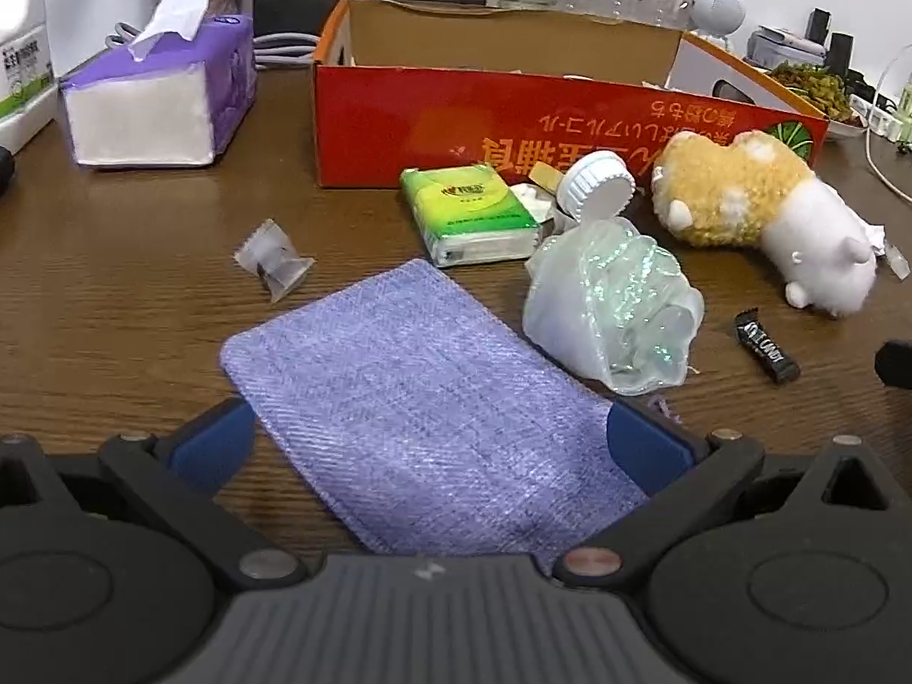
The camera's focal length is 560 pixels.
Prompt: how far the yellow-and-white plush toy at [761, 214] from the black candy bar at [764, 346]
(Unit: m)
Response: ~0.083 metres.

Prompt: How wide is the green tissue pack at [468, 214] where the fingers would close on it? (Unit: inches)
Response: ~2.1 inches.

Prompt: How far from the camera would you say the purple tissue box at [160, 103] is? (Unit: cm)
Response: ~29.1 centimetres.

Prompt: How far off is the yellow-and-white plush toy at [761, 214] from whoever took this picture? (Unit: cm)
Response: ~25.6 centimetres.

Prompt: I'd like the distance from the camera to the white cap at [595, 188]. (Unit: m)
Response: ~0.268 metres.

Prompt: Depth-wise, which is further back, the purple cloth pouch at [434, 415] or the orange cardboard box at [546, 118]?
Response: The orange cardboard box.

